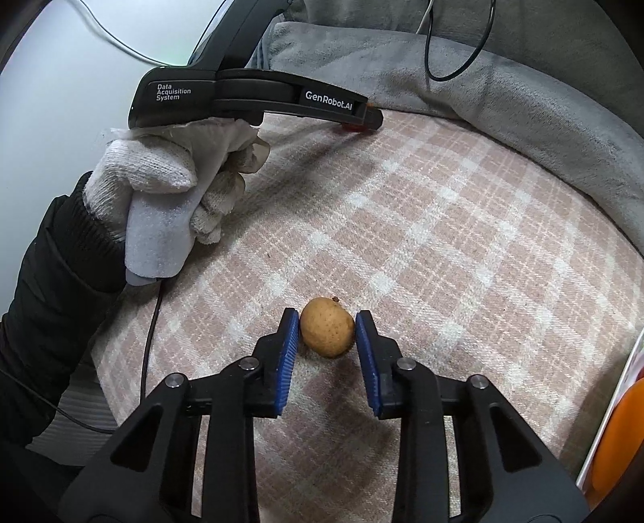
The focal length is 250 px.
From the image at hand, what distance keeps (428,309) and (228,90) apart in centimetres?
14.1

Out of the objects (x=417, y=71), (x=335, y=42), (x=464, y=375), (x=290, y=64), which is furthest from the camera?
(x=290, y=64)

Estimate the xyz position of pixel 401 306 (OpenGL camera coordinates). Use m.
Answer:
(0.041, -0.028, -0.124)

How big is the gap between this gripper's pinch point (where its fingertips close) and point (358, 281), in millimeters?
28

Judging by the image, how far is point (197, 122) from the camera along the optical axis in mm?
89

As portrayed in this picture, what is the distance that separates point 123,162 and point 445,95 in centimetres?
23.0

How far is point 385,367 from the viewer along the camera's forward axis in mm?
78

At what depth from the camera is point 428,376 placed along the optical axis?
0.07 metres

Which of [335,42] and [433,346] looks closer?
[433,346]

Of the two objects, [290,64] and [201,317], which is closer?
[201,317]

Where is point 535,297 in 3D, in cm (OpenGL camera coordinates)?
(12.3, -2.5, -10.3)

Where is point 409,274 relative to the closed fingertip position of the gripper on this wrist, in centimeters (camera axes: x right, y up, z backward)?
(4.6, 2.5, -0.2)

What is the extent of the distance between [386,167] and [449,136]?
2.72 inches

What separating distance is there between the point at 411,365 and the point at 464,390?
2.3cm

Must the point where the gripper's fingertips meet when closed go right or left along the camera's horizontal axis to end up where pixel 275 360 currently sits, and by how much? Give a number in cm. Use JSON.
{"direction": "left", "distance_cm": 1.9}

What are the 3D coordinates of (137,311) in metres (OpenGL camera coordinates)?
(-0.158, -0.050, -0.163)

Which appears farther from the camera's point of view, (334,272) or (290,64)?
(290,64)

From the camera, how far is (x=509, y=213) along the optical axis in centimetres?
13.0

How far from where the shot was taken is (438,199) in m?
0.15

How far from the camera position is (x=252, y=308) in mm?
142

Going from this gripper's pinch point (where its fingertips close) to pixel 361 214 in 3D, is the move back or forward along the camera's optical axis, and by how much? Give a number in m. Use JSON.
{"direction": "forward", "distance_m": 0.027}

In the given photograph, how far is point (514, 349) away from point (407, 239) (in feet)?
0.30

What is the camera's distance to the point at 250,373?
73 mm

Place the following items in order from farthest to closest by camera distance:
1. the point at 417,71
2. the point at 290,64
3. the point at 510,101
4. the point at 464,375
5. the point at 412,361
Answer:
the point at 290,64 → the point at 417,71 → the point at 510,101 → the point at 464,375 → the point at 412,361

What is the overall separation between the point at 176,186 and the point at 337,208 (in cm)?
10.1

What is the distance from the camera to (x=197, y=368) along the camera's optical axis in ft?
0.43

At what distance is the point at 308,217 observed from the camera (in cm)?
16.4
